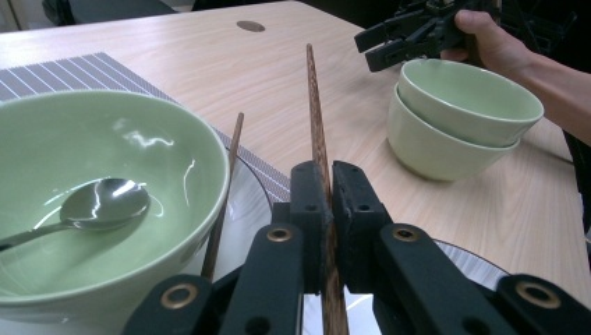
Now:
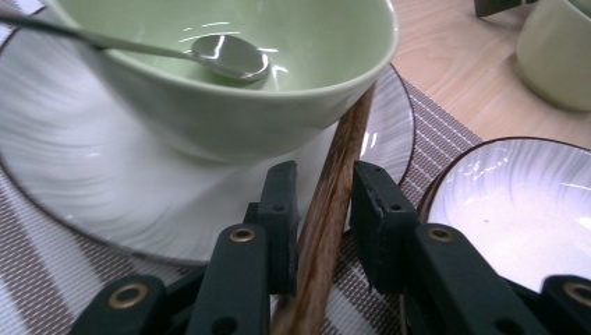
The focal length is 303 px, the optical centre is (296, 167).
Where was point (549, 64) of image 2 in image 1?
[408, 150]
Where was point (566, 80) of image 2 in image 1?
[422, 161]
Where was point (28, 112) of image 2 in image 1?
out of view
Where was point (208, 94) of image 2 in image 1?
[18, 300]
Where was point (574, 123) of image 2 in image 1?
[442, 192]
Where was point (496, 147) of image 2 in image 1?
hidden
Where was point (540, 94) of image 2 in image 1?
[411, 170]
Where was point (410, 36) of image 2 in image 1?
[298, 135]
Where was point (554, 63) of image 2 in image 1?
[410, 149]
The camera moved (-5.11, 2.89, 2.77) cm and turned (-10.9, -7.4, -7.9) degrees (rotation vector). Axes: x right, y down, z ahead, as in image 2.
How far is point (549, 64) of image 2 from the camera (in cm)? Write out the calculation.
Match in image 1: (408, 150)
Lens distortion: small
With the camera's turn undone = (408, 150) rotated by (10.9, 7.4, 7.9) degrees = (464, 108)
Parallax in x = 464 - 549 = -85 px
Pixels from centre = 464 - 296 = 168 px
Depth = (focal length * move right - pixels from centre * move ahead) / parallax = (303 * (-5.11) - 168 * 2.77) / (-85) = (-1548.33 - 465.36) / (-85) = -2013.69 / (-85) = 23.7 cm
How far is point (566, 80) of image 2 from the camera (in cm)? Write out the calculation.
Match in image 1: (422, 161)
Lens distortion: small
With the camera's turn undone = (422, 161) rotated by (10.9, 7.4, 7.9) degrees = (477, 122)
Parallax in x = 477 - 566 = -89 px
Pixels from centre = 477 - 296 = 181 px
Depth = (focal length * move right - pixels from centre * move ahead) / parallax = (303 * (-5.11) - 181 * 2.77) / (-89) = (-1548.33 - 501.37) / (-89) = -2049.7 / (-89) = 23.0 cm
